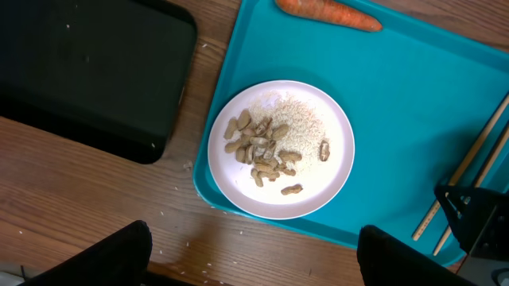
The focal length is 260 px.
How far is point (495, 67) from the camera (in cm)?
31.6
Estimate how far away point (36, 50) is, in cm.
31.6
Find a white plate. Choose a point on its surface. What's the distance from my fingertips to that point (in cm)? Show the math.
Where the fingertips would meet: pixel (253, 235), depth ≈ 9.5 cm
White plate: pixel (262, 202), depth ≈ 36.4 cm
Ahead = object depth − fingertip depth = 36.4 − 9.5 = 26.9 cm
Right of the fingertips ≈ 1.1 cm
Down from the fingertips ≈ 4.9 cm
Total distance = √(ahead² + right² + down²) = √(26.9² + 1.1² + 4.9²) = 27.4 cm
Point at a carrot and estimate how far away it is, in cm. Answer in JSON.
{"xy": [328, 11], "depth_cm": 28.1}
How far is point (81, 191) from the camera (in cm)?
37.0
